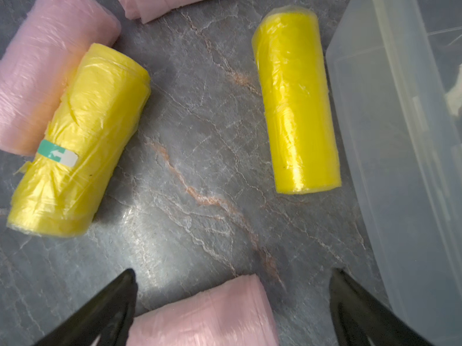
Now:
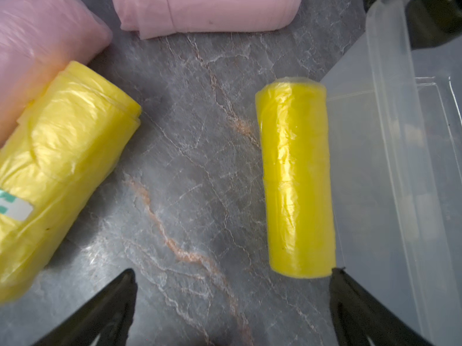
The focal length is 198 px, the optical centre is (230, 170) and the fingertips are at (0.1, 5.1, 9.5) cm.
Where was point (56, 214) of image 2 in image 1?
[95, 163]
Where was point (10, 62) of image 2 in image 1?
[50, 54]
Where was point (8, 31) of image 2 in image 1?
[46, 31]
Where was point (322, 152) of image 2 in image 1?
[315, 70]
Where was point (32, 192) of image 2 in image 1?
[76, 144]
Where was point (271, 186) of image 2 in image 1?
[269, 113]
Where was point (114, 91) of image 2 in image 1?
[124, 59]
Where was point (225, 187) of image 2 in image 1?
[232, 135]
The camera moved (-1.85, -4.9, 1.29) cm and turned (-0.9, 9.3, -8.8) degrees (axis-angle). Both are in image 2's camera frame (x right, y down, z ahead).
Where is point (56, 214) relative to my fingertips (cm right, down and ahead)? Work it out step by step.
In image 1: (95, 163)
Lens distortion: small
Without the rotation = (95, 163) rotated by (0.9, -9.3, 8.8) degrees = (45, 133)
Shift in y = 133 - 214 = -81 px
Pixels from centre = 133 - 170 = -37 px
Depth = (focal length × move down - pixels from centre × move ahead) / shift = (198 × (-4.9) - (-37) × 1.29) / (-81) = (-970.2 - (-47.73)) / (-81) = -922.47 / (-81) = 11.4 cm
Right of the camera ≈ -10.1 cm
Down from the camera ≈ 2.4 cm
Offset = (right, down, depth) - fingertips = (-10.1, 2.4, 11.4) - (0.1, 5.1, 9.5) = (-10.2, -2.7, 1.9) cm
Between the fingers? no
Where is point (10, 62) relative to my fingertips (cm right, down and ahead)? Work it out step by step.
In image 1: (50, 54)
Lens distortion: small
Without the rotation = (50, 54) rotated by (0.9, -9.3, 8.8) degrees = (4, -6)
Shift in y = -6 - 62 = -68 px
Pixels from centre = -6 - 170 = -176 px
Depth = (focal length × move down - pixels from centre × move ahead) / shift = (198 × (-4.9) - (-176) × 1.29) / (-68) = (-970.2 - (-227.04)) / (-68) = -743.16 / (-68) = 10.9 cm
Right of the camera ≈ -12.2 cm
Down from the camera ≈ -5.6 cm
Offset = (right, down, depth) - fingertips = (-12.2, -5.6, 10.9) - (0.1, 5.1, 9.5) = (-12.3, -10.7, 1.4) cm
Between the fingers? no
